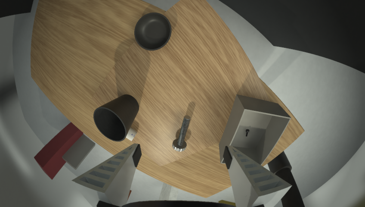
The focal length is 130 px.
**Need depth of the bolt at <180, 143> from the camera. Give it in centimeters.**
approximately 32.6 centimeters

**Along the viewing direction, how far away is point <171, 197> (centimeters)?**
approximately 121.9 centimeters

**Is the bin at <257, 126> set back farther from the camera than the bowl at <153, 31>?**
yes

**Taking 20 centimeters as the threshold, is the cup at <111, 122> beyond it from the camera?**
yes

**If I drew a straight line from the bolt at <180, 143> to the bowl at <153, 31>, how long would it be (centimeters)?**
approximately 26.9 centimeters

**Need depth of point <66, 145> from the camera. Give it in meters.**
approximately 1.106 meters

